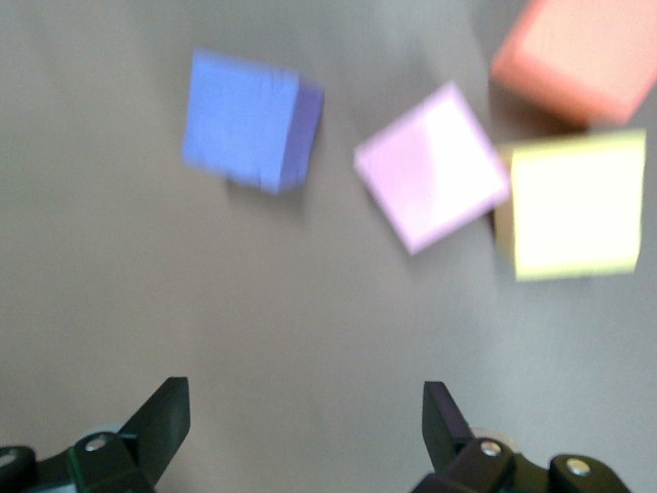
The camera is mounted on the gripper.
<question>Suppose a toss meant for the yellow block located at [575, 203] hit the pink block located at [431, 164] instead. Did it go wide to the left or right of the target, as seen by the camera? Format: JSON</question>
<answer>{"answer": "left"}</answer>
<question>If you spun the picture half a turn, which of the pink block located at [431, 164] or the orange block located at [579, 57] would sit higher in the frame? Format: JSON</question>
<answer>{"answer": "the pink block"}</answer>
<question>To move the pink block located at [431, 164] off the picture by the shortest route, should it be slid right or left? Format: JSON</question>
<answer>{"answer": "right"}</answer>
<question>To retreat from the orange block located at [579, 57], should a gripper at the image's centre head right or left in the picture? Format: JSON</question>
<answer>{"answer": "left"}</answer>
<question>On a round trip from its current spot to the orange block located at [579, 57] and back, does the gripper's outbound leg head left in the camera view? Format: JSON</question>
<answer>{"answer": "no"}</answer>
